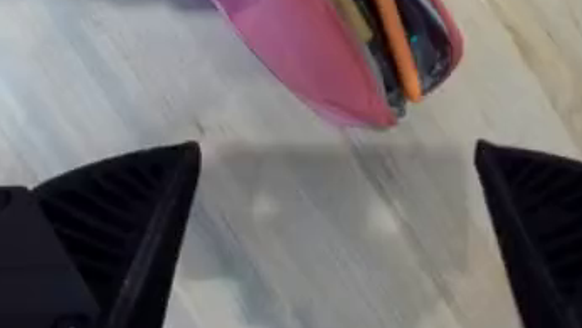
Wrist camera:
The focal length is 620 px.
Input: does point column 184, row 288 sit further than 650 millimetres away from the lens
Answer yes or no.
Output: no
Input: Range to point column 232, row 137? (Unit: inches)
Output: around 16 inches
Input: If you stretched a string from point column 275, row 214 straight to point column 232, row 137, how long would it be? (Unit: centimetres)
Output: around 6 centimetres
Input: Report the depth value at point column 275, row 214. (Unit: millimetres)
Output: around 413 millimetres
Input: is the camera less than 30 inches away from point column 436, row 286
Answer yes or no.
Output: yes
